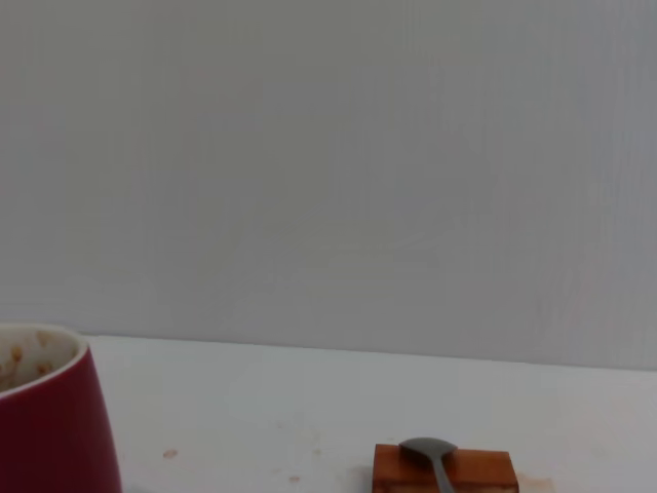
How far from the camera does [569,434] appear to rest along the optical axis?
1.123ft

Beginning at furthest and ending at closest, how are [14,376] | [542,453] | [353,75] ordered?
[353,75]
[542,453]
[14,376]

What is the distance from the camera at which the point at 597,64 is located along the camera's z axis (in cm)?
38.6

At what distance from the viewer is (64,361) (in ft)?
0.748

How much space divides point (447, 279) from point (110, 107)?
26.3 cm

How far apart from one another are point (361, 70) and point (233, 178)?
0.378ft

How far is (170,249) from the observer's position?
0.457 metres

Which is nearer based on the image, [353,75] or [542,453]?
[542,453]

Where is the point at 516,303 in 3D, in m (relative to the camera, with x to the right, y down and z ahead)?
(0.125, 0.038, 0.429)

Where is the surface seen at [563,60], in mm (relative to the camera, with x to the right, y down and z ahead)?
(140, -116, 387)

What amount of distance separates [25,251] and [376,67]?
0.973 feet

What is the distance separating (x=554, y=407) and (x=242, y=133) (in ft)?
0.874

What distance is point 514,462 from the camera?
12.38 inches

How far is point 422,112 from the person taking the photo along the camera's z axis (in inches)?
16.01

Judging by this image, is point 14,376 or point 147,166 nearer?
point 14,376

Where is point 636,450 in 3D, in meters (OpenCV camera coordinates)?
(0.157, 0.106, 0.328)

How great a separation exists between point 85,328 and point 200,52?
23.0 cm

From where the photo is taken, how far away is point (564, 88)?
39.2 cm

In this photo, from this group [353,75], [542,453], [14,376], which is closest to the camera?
[14,376]

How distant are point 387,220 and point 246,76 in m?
0.135

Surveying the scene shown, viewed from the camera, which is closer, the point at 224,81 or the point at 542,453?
the point at 542,453

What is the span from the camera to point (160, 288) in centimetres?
46.7

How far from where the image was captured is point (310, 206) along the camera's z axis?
43.4cm
